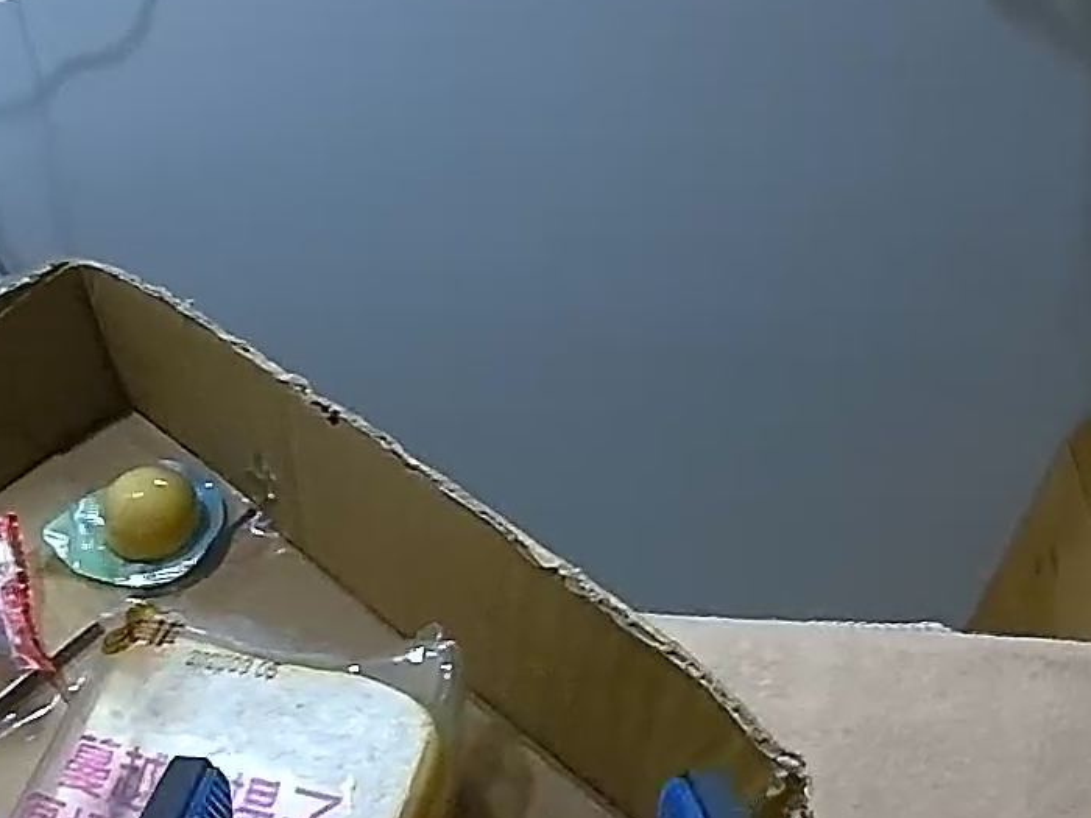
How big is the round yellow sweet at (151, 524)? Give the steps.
True span ~ 2.6 cm
Edge pixels: (141, 466), (157, 560)
Span in pixels = sqrt((157 - 141)**2 + (560 - 466)**2) = 95 px
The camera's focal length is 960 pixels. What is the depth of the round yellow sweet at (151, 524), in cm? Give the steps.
Distance = focal length * true span / span in pixels = 960 * 2.6 / 95 = 26.3 cm
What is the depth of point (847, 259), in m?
0.566
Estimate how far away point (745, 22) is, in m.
0.463
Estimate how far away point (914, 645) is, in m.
0.234
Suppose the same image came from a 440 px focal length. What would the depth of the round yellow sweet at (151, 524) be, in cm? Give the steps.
Distance = focal length * true span / span in pixels = 440 * 2.6 / 95 = 12.0 cm
